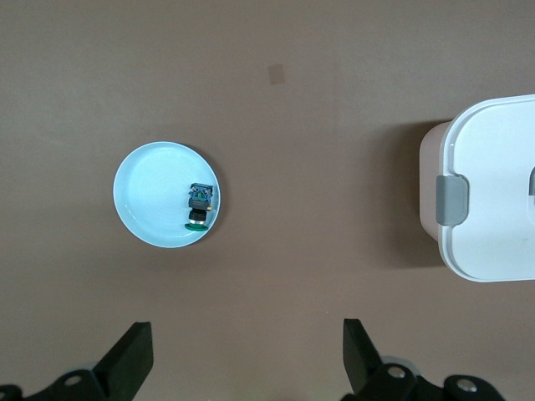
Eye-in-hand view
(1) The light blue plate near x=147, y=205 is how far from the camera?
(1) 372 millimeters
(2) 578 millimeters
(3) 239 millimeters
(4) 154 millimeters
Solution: (2)
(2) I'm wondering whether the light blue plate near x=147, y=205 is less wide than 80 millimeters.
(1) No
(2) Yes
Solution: (1)
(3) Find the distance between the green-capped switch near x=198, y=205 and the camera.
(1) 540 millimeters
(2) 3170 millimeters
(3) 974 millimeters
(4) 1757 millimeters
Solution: (1)
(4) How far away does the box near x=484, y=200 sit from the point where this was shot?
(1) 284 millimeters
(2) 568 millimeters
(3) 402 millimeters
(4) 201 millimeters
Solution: (3)
